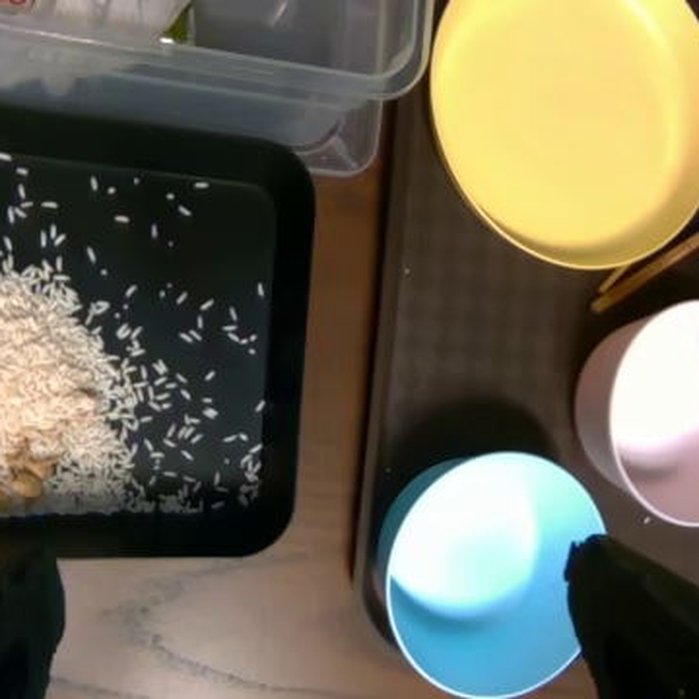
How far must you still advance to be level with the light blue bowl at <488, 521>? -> 19.7 cm
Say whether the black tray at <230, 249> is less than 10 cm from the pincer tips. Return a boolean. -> false
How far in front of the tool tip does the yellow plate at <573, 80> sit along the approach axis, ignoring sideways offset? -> 32.5 cm
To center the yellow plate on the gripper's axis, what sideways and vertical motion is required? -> right: 15.3 cm, then up: 5.3 cm
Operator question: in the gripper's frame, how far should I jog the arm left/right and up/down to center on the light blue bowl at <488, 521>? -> right: 9.8 cm, then down: 16.2 cm
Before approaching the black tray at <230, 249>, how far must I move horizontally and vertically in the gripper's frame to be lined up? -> left: 4.0 cm, then down: 2.1 cm
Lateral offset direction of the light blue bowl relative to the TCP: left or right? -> right
